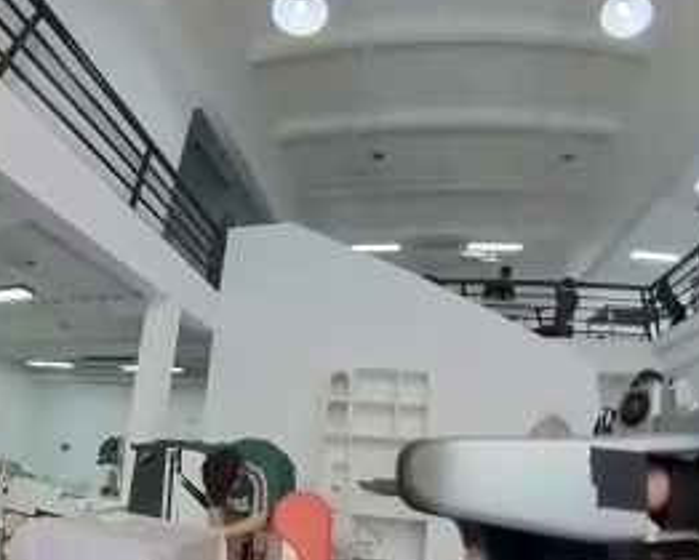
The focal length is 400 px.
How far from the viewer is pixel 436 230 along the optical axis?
334.81 inches

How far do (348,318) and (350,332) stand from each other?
0.506 ft

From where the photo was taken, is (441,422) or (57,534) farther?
(441,422)

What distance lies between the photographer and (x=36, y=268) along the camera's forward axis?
10.627 ft

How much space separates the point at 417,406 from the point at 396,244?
5456 mm

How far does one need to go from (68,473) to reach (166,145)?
5211mm

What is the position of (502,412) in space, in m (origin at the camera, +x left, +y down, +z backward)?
(-1.552, 1.255, -3.742)

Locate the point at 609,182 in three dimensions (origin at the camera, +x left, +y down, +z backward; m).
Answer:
(-4.706, -1.937, -6.928)

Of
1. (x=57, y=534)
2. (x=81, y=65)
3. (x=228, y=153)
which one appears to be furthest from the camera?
(x=228, y=153)

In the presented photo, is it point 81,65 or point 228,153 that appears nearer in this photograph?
point 81,65

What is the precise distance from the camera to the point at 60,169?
2217 mm

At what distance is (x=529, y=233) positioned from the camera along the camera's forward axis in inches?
328.49

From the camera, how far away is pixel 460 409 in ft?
12.256

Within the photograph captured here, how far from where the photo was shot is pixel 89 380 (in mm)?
5725

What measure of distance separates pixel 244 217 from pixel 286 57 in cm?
267.5

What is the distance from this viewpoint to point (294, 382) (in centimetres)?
385.4

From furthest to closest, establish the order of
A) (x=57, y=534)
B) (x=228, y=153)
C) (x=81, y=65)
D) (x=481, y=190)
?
1. (x=481, y=190)
2. (x=228, y=153)
3. (x=81, y=65)
4. (x=57, y=534)

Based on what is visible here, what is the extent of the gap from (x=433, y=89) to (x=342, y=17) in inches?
65.48

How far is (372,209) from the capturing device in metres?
7.990

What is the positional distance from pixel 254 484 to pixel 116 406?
4.955 meters

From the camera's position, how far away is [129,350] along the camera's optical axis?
558.0 cm

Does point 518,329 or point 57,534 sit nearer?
point 57,534

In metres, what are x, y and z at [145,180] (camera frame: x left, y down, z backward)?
(1.795, -0.964, -3.406)
